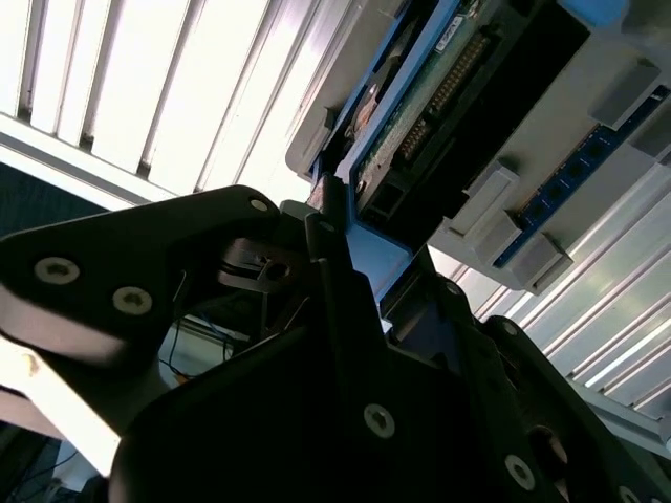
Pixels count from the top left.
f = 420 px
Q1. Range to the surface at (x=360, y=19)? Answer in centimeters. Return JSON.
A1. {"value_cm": 22.8}

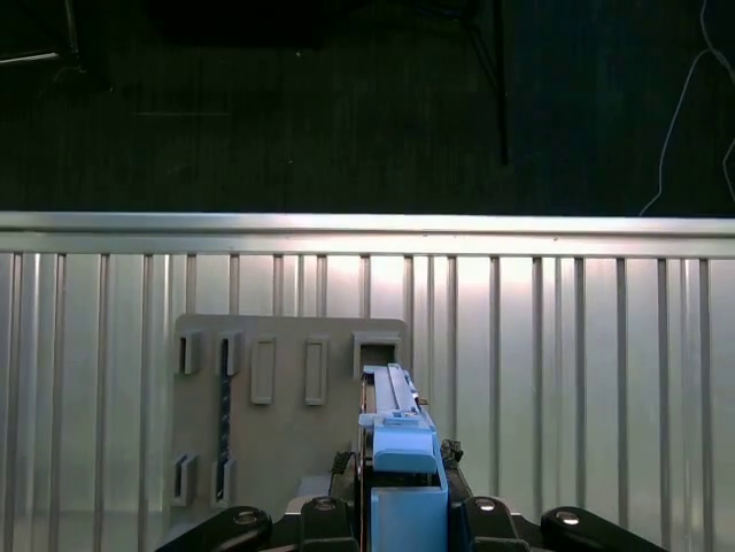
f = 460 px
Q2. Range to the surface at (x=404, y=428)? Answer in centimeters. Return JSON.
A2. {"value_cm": 15.1}

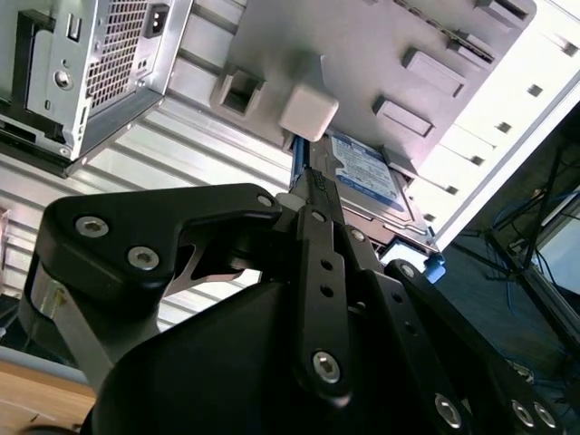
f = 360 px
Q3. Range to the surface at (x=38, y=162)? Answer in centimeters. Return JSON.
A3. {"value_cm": 20.1}

